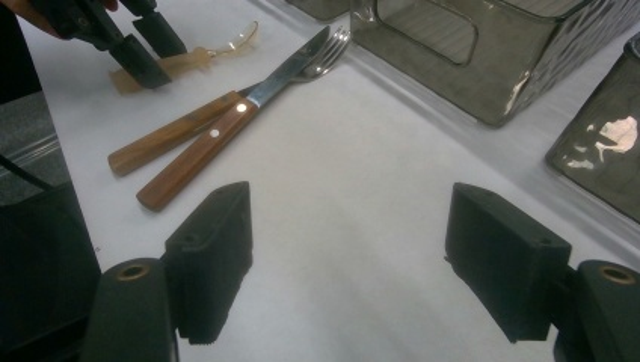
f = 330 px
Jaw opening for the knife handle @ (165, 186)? 1.6 cm
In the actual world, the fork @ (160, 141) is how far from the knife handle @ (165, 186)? 3.9 cm
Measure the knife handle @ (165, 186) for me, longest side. 9.5 cm
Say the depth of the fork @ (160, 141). 21.9 cm
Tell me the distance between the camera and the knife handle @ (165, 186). 19.7 cm
